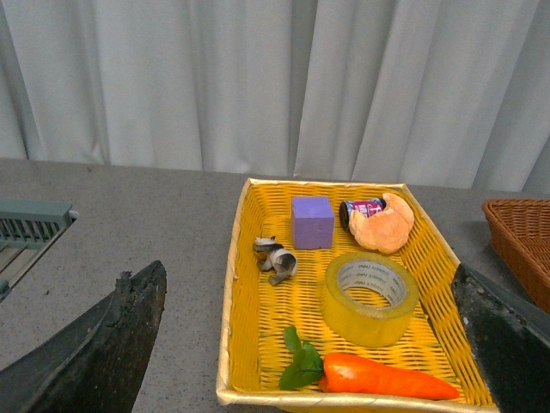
Seen from the camera, of the brown basket at column 518, row 221 and the tape the further one is the brown basket.
The real width of the tape is roughly 10 cm.
The 3D distance between the brown basket at column 518, row 221 and the tape at column 369, row 326 comes to 39 cm.
